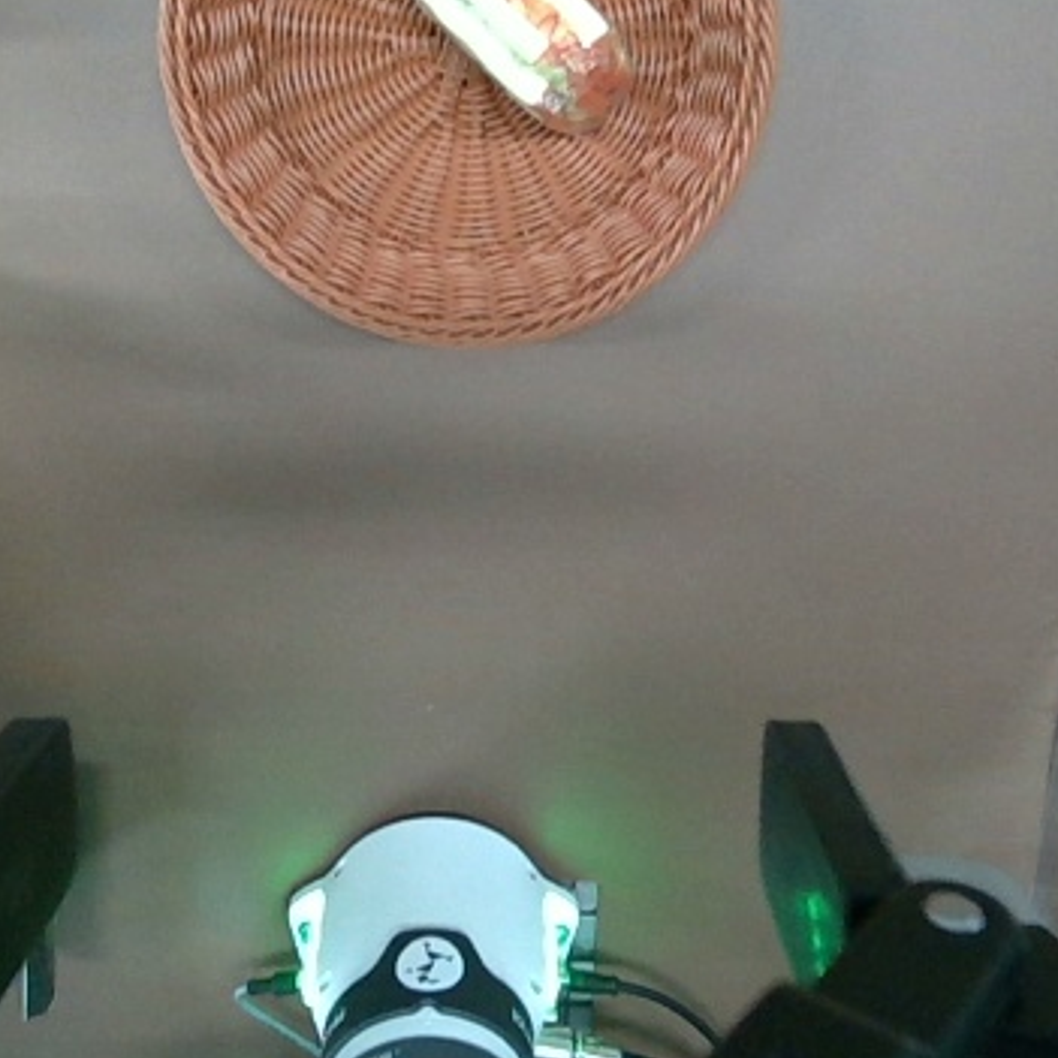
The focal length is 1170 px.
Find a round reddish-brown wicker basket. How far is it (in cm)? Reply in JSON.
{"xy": [357, 152], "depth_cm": 61.1}
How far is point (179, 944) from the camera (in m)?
0.777
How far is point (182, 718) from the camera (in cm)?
72.6
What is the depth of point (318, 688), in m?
0.722
